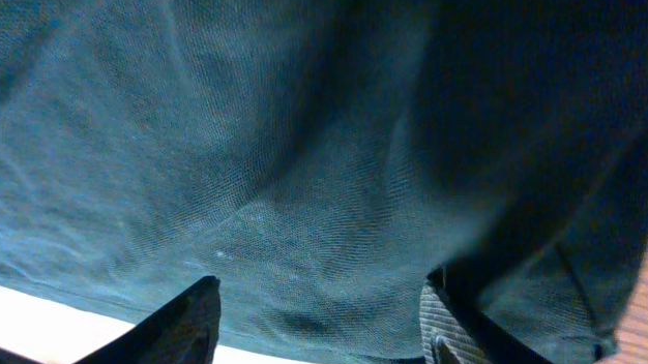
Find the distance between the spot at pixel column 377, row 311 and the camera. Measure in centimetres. Approx. 12.3 centimetres
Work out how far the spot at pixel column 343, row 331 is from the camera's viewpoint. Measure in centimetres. Approx. 13.5 centimetres
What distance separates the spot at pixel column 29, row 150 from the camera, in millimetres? Approx. 125 millimetres
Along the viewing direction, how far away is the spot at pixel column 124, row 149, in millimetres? Approx. 113 millimetres
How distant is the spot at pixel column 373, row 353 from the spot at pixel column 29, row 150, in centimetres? Approx. 15.4 centimetres
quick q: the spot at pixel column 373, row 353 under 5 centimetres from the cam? No
